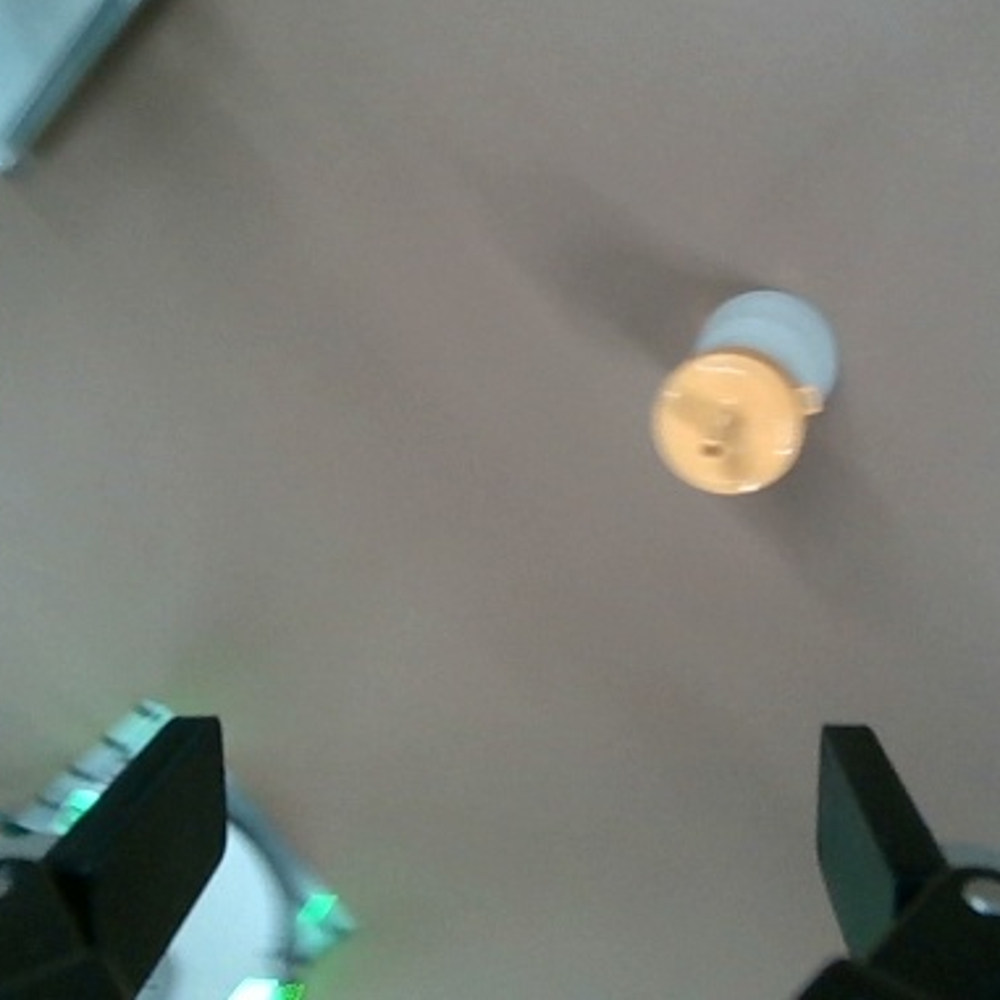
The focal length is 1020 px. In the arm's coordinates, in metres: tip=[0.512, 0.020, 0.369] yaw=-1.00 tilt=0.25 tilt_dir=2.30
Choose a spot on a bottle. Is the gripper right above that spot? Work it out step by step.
Bottle: pixel (746, 410)
Where the gripper would land: (708, 446)
Gap right in the picture ≈ 0.014 m
Gap up in the picture ≈ 0.014 m
Picture right, in the arm's axes = (cos(yaw), sin(yaw)) = (cos(-1.00), sin(-1.00)) = (0.540, -0.841)
Picture up, in the arm's axes = (-sin(yaw), cos(yaw)) = (0.841, 0.540)
Move = gap right × picture right + gap up × picture up = 0.014 × (0.540, -0.841) + 0.014 × (0.841, 0.540) = (0.019, -0.004) m
New position = tip + move = (0.512, 0.020) + (0.019, -0.004) = (0.531, 0.016) m
Length of the move = √(0.019² + (-0.004)²) = 0.019 m
Lined up (within 0.02 m)? 0.019 < 0.02, so yes
